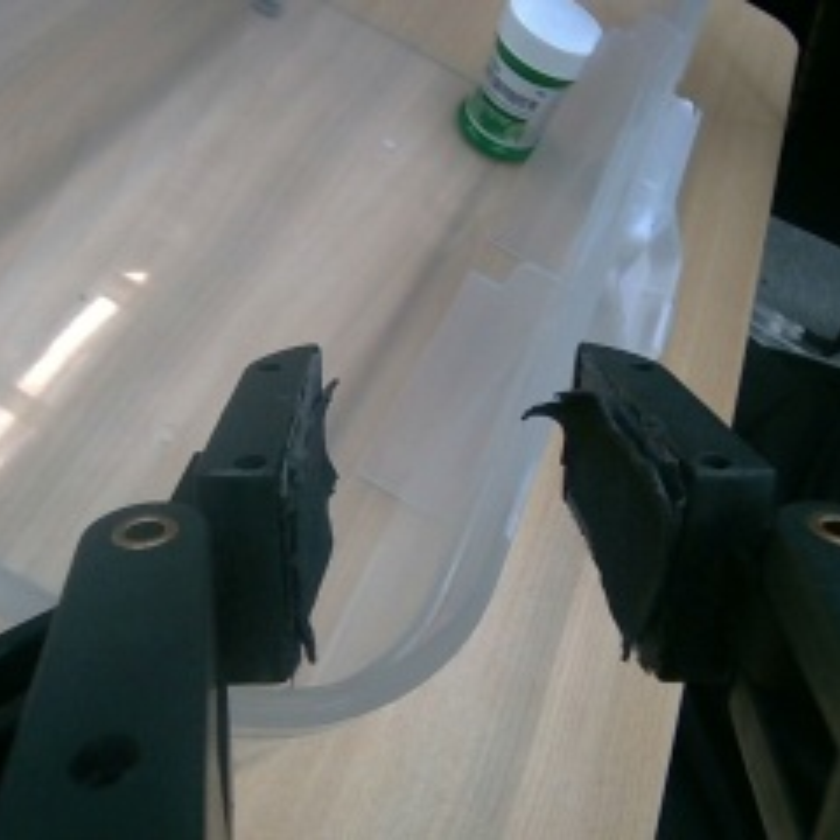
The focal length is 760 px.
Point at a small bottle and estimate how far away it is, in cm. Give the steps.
Location: (547, 71)
Opposite edges: (492, 58), (561, 93)
Size in pixels = √((561 - 492)² + (93 - 58)²) = 77 px
Actual size ≈ 3.0 cm
Distance = focal length · actual size / size in pixels = 760 · 3.0 / 77 = 29.6 cm
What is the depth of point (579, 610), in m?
0.23
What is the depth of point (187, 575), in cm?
6.7
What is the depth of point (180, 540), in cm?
7.2
